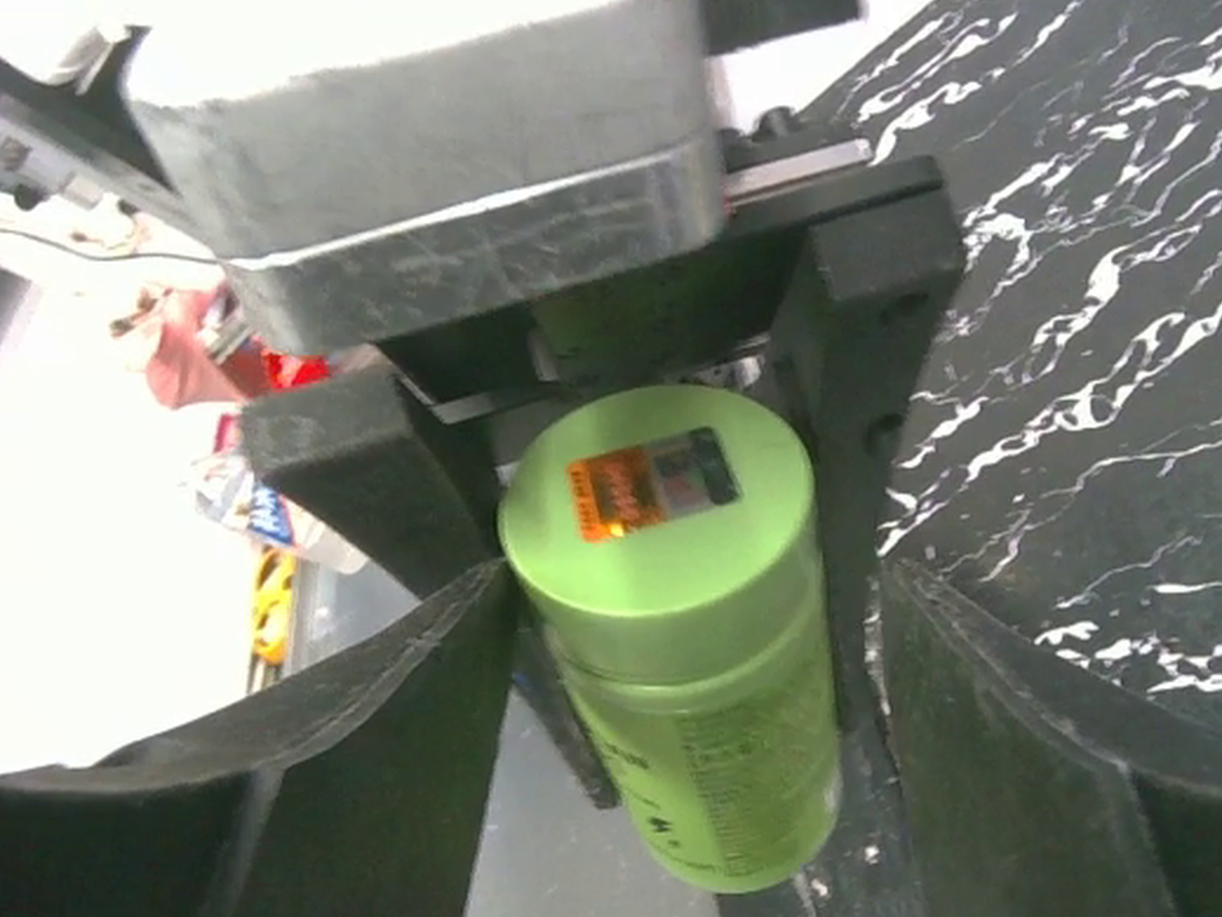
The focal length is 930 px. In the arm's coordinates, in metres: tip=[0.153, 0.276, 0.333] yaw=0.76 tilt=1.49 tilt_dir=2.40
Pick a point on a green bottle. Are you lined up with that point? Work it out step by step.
Green bottle: pixel (661, 544)
Going straight down, the gripper lands at: (697, 580)
Gap right in the picture ≈ 0.004 m
Gap up in the picture ≈ -0.001 m
Picture right, in the arm's axes = (cos(yaw), sin(yaw)) = (cos(0.76), sin(0.76)) = (0.725, 0.689)
Picture up, in the arm's axes = (-sin(yaw), cos(yaw)) = (-0.689, 0.725)
Move = gap right × picture right + gap up × picture up = 0.004 × (0.725, 0.689) + (-0.001) × (-0.689, 0.725) = (0.004, 0.002) m
Target = tip + move = (0.153, 0.276) + (0.004, 0.002) = (0.157, 0.278) m
Length of the move = √(0.004² + 0.002²) = 0.004 m
Lined up (within 0.02 m)? 0.004 < 0.02, so yes
